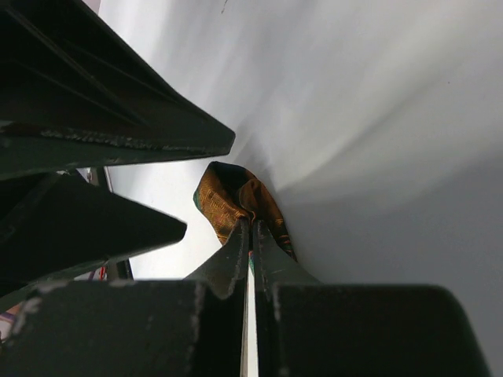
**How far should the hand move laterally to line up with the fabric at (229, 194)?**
Something like 11 mm left.

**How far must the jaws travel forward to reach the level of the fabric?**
14 mm or so.

